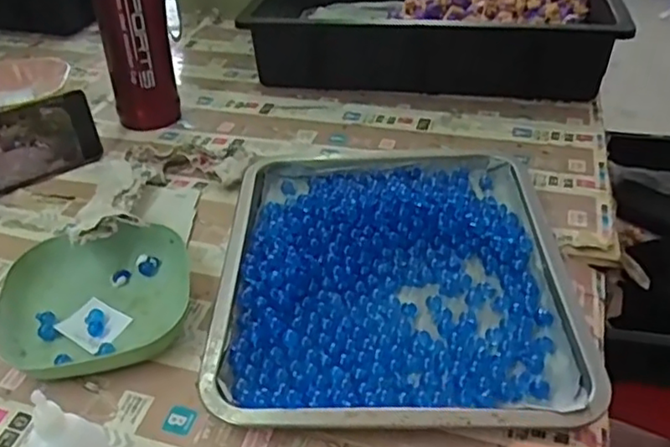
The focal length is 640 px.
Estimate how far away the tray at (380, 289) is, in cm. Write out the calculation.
Edges: (198, 371), (607, 371)
Actual size ≈ 33.1 cm
Apparent size = 607 - 198 = 409 px
Depth = focal length * actual size / apparent size = 640 * 33.1 / 409 = 51.8 cm
